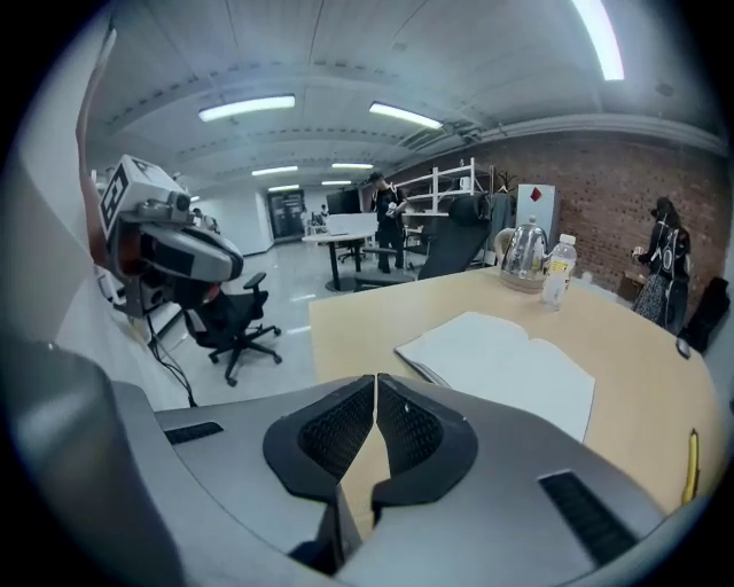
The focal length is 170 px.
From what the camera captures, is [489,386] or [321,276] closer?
[489,386]

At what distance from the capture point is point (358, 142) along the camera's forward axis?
331.4 centimetres

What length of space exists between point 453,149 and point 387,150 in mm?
1653

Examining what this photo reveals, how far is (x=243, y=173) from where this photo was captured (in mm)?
3658

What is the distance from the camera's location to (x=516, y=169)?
6.897ft

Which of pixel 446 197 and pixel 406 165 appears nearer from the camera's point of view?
pixel 446 197

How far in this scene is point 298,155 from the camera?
11.915 ft

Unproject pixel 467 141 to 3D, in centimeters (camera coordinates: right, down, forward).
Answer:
(195.7, -314.1, 267.1)

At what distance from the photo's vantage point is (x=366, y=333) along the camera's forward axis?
0.332 m

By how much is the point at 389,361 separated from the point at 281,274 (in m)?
3.338

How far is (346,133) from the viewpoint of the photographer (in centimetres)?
293.4

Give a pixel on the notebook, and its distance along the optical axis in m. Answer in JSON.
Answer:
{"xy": [505, 365], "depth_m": 0.211}

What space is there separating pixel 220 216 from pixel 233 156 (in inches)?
73.39

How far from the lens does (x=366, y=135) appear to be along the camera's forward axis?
307.2 cm

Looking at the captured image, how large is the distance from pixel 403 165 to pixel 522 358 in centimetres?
577.5

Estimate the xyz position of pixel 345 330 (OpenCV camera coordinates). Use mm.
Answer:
(-56, 78, 341)

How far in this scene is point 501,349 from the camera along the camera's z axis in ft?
0.803

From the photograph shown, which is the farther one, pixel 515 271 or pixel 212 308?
pixel 212 308
